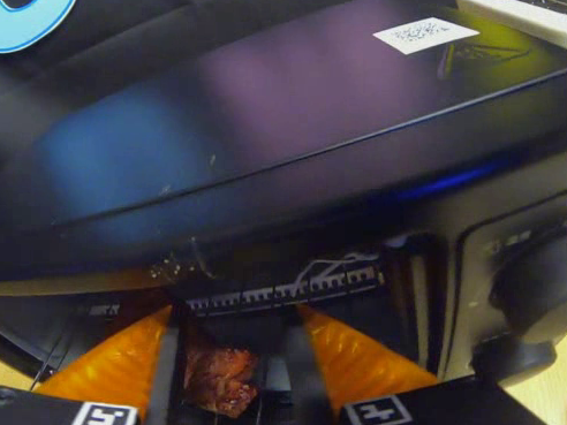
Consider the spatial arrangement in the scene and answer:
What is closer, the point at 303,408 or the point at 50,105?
the point at 303,408

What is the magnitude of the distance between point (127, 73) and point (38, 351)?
0.534 m

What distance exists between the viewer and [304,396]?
93mm

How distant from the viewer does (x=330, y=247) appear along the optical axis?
0.073 metres

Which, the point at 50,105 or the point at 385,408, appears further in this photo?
the point at 50,105

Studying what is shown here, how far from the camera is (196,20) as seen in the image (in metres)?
0.508

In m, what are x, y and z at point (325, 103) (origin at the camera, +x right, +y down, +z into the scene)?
(0.012, -0.034, 0.101)

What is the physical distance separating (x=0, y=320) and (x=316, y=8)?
0.599m

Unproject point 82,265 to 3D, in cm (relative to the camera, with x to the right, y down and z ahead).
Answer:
(-4.8, 1.7, 8.3)

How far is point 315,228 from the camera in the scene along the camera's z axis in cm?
7.0

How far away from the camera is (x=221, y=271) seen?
0.254 ft

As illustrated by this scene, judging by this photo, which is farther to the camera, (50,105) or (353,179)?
(50,105)

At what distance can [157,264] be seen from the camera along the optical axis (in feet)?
0.257

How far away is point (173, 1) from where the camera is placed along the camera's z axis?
1.588 ft

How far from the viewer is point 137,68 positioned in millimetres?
554

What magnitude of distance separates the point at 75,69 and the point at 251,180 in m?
0.639

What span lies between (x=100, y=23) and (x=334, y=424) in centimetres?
66.2

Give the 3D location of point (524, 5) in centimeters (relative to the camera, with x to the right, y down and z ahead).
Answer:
(19.3, -16.3, 19.8)

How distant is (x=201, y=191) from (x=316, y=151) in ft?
0.096

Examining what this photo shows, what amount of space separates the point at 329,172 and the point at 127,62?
0.608m

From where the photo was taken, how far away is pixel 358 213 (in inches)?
2.64
